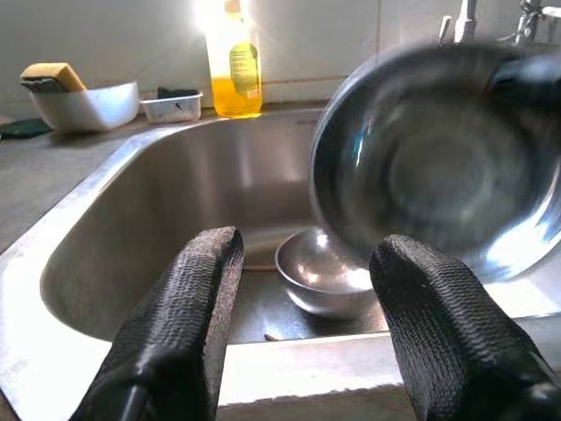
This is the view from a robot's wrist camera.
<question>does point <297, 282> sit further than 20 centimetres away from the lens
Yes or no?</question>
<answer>Yes</answer>
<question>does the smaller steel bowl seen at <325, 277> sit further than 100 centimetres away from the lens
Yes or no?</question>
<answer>No</answer>
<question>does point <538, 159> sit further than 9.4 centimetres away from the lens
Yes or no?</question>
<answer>Yes</answer>
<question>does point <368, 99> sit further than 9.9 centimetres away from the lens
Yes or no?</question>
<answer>Yes</answer>
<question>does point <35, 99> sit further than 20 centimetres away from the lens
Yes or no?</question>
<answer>Yes</answer>
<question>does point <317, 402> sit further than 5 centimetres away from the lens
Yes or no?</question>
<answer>Yes</answer>
